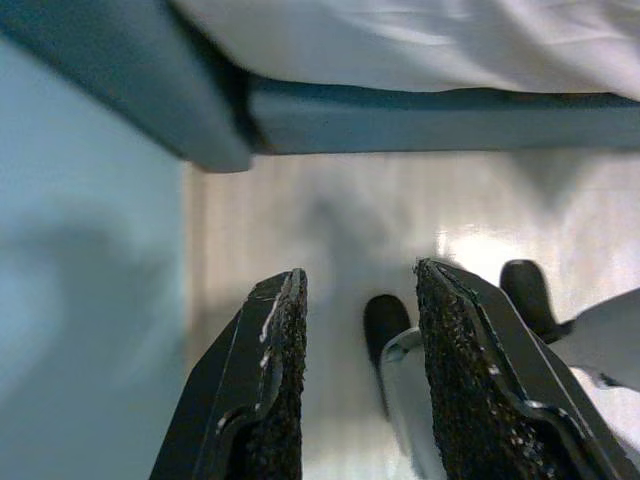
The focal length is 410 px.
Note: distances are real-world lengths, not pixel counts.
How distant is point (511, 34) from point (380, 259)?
38.5 centimetres

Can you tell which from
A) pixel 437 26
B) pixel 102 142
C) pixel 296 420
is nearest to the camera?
pixel 296 420

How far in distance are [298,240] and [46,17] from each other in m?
0.418

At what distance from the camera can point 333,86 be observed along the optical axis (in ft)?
1.259

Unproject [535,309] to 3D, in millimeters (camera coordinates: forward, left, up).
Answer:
(569, -298, -96)

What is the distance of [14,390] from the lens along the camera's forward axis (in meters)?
0.257

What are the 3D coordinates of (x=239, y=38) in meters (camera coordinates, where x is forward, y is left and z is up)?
(0.288, 0.059, 0.144)

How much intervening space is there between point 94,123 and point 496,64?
0.329m

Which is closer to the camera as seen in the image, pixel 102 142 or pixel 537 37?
pixel 537 37

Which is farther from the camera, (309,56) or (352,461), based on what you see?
(352,461)

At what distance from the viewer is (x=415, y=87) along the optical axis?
34.3 centimetres

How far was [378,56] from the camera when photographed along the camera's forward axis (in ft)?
0.979

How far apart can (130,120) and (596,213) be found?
2.125 feet

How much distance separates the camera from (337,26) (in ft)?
0.879

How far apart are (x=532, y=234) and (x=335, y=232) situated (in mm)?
298

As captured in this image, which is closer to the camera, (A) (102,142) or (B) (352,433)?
(A) (102,142)

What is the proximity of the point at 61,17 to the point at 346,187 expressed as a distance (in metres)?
0.427

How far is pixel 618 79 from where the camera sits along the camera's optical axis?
12.12 inches

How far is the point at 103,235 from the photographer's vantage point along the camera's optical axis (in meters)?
0.370

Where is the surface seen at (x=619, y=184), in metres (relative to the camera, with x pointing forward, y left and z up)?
(0.617, -0.453, 0.086)

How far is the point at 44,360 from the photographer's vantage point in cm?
28.5

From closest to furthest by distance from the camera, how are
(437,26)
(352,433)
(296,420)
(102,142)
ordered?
(296,420) < (437,26) < (102,142) < (352,433)

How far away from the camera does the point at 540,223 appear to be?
614 millimetres
